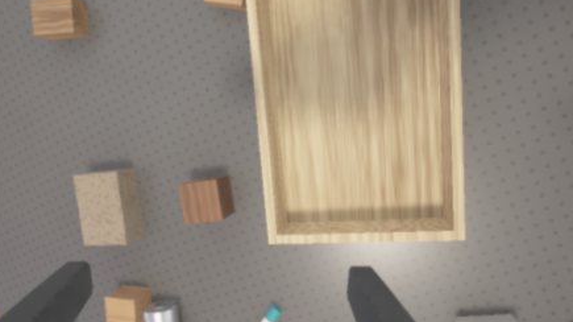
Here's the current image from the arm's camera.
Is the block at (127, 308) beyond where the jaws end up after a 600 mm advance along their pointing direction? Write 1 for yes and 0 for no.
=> 0
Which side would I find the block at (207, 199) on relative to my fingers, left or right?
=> Pretty sure it's left.
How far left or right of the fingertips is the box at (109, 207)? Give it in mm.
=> Just about 122 mm to the left.
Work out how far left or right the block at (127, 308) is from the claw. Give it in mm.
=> Approximately 110 mm to the left.
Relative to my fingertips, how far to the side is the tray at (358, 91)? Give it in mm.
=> 96 mm to the right, more or less.
